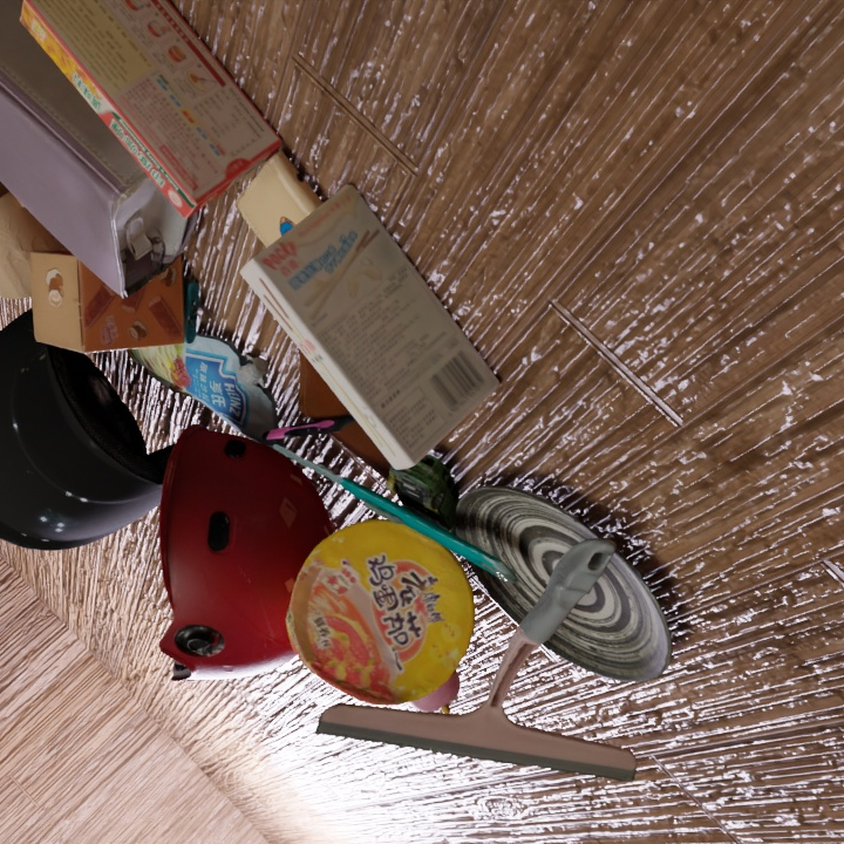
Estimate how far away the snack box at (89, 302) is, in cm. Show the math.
Opposite edges: (32, 302), (184, 303)
True span: about 12.6 cm
Span in pixels = sqrt((184 - 32)^2 + (303 - 302)^2) = 152 px
Focal length: about 1080 px
Distance from the camera = focal length * true span / span in pixels = 1080 * 12.6 / 152 = 89.5 cm
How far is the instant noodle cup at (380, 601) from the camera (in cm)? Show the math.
Opposite edges: (285, 618), (474, 616)
True span: about 14.9 cm
Span in pixels = sqrt((474 - 285)^2 + (618 - 616)^2) = 189 px
Distance from the camera = focal length * true span / span in pixels = 1080 * 14.9 / 189 = 85.1 cm
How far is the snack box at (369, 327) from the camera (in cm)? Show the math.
Opposite edges: (292, 226), (452, 430)
True span: about 15.7 cm
Span in pixels = sqrt((452 - 292)^2 + (430 - 226)^2) = 259 px
Distance from the camera = focal length * true span / span in pixels = 1080 * 15.7 / 259 = 65.5 cm
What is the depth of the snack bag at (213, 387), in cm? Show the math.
Opposite edges: (130, 350), (267, 435)
True span: about 14.4 cm
Span in pixels = sqrt((267 - 130)^2 + (435 - 350)^2) = 161 px
Distance from the camera = focal length * true span / span in pixels = 1080 * 14.4 / 161 = 96.6 cm
